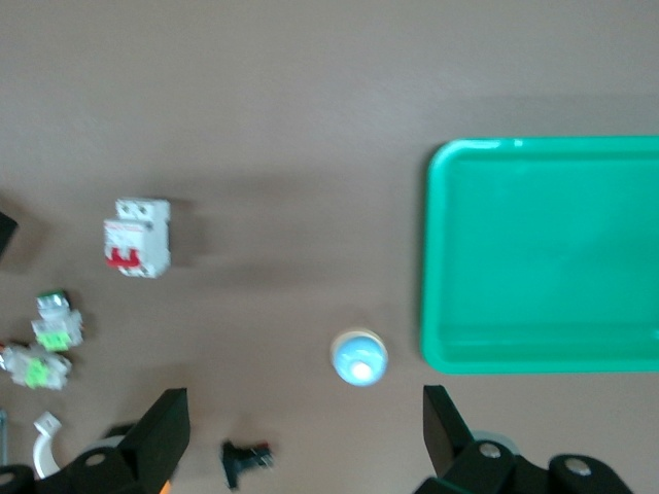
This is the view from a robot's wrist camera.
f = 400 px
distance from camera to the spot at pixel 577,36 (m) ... 0.397
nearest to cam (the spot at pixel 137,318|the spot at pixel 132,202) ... spot at pixel 132,202
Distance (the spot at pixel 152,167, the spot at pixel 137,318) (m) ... 0.182
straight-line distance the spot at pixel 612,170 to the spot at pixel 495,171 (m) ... 0.127
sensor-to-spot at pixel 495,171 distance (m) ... 0.430
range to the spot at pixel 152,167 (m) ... 0.431
